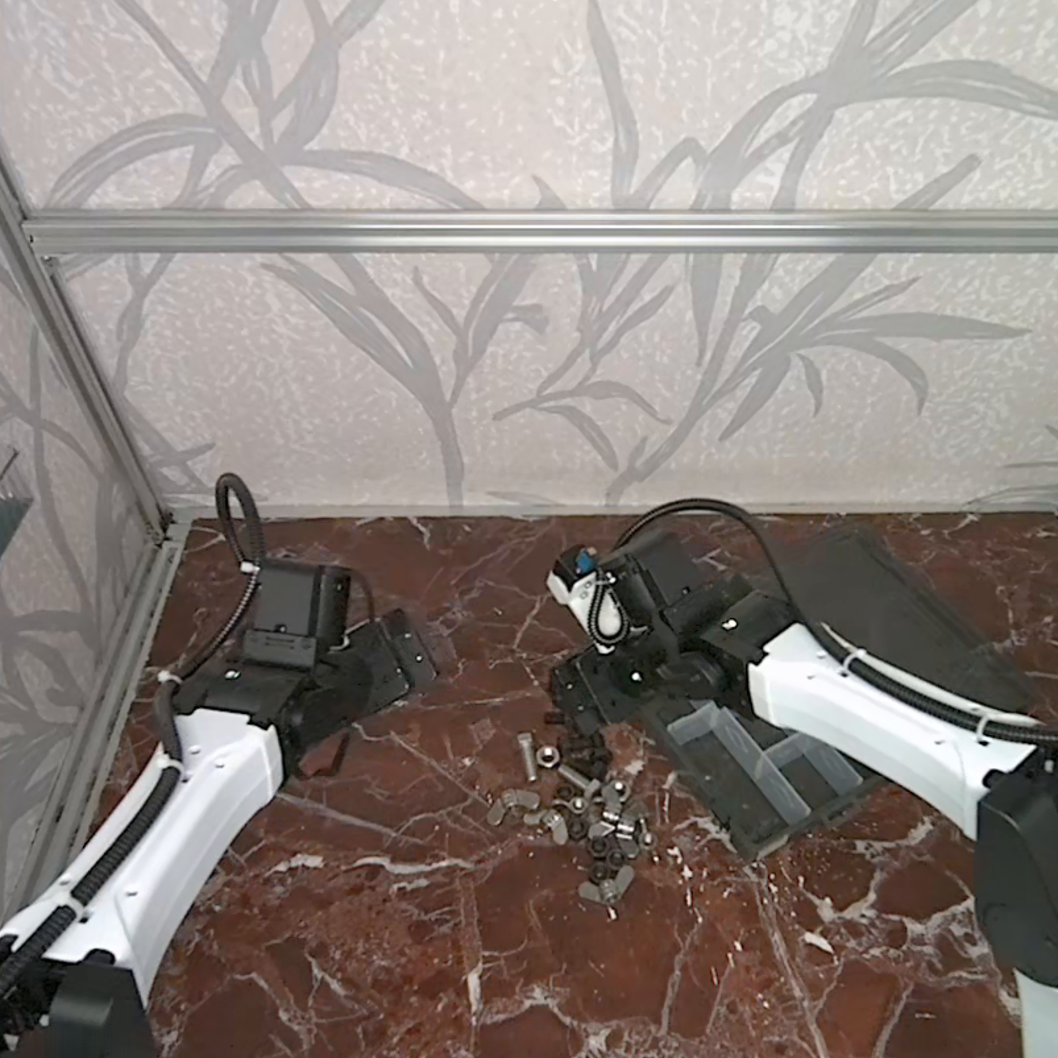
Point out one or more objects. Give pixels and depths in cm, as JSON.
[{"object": "pile of screws and nuts", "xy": [577, 800], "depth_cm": 96.9}, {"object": "aluminium frame crossbar", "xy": [100, 227], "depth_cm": 96.2}]
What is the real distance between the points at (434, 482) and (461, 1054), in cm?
69.2
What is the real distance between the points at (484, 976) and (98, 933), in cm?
48.3
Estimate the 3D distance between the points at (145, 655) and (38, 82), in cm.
58.0
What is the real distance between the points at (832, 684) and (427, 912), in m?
0.489
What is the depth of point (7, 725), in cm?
97.6
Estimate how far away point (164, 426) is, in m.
1.170
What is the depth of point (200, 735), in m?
0.567
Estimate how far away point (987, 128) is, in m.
0.916
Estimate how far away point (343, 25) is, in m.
0.844
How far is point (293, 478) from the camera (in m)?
1.250
